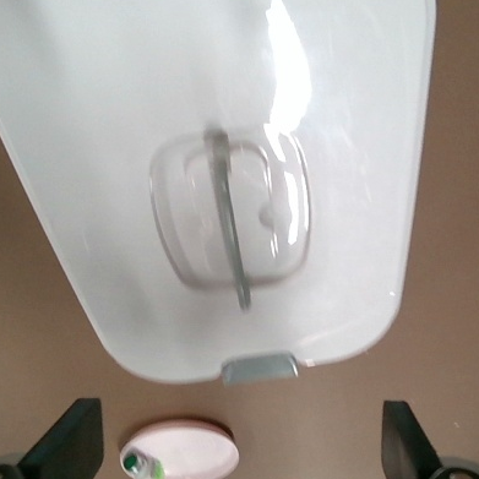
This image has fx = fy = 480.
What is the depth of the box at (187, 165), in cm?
28.0
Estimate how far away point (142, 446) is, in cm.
73.4
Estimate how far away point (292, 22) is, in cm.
23.1
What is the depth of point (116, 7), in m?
0.218
